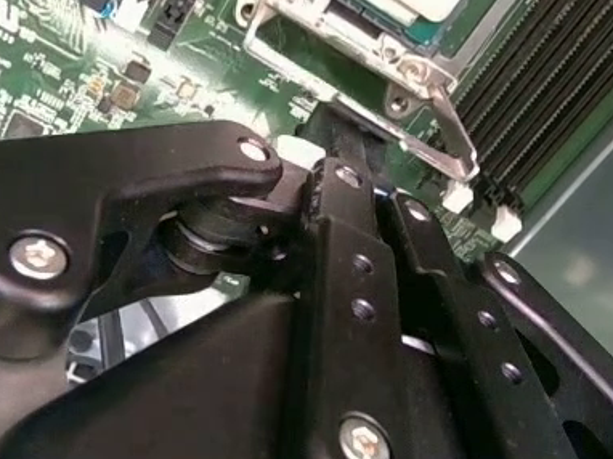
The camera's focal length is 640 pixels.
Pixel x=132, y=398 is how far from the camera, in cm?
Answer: 6.4
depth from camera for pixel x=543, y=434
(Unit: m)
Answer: 0.079
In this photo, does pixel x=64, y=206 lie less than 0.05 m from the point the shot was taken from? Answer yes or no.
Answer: No.
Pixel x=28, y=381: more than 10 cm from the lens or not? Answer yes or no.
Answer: No.
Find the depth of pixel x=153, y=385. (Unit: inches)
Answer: 2.6
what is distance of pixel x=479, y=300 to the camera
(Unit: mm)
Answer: 102
